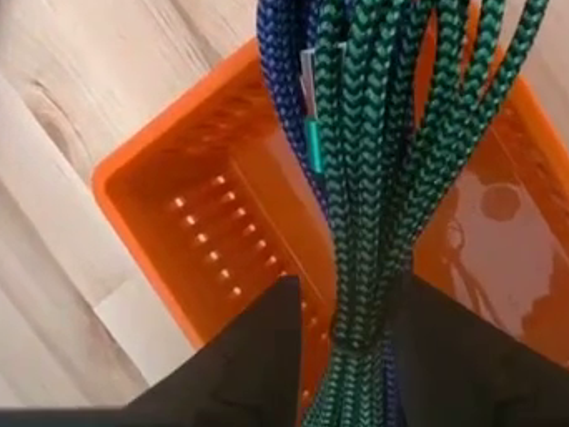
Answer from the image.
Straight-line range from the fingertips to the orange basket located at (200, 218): 3 inches.
